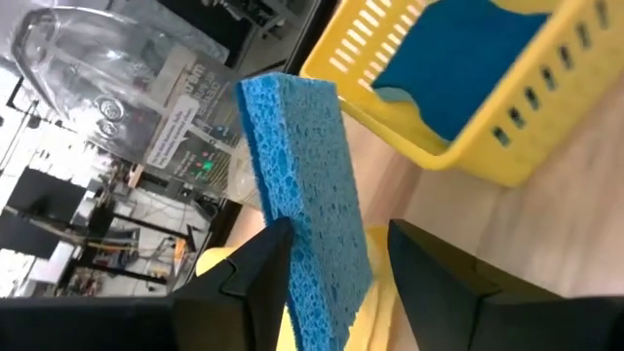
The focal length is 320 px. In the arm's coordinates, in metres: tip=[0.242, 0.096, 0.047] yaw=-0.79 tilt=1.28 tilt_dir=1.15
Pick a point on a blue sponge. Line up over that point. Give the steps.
Blue sponge: pixel (303, 209)
Where the gripper would land: (448, 285)
Gap right in the image ≈ -0.006 m
Gap up in the image ≈ 0.007 m
Image right, in the arm's axes = (cos(yaw), sin(yaw)) = (cos(-0.79), sin(-0.79)) = (0.704, -0.710)
Image up, in the arm's axes = (-sin(yaw), cos(yaw)) = (0.710, 0.704)
Move = gap right × image right + gap up × image up = -0.006 × (0.704, -0.710) + 0.007 × (0.710, 0.704) = (0.001, 0.009) m
Goal = tip + move = (0.242, 0.096) + (0.001, 0.009) = (0.243, 0.105) m
Length of the move = √(0.001² + 0.009²) = 0.009 m
Already lined up (within 0.02 m)? 0.009 < 0.02, so yes
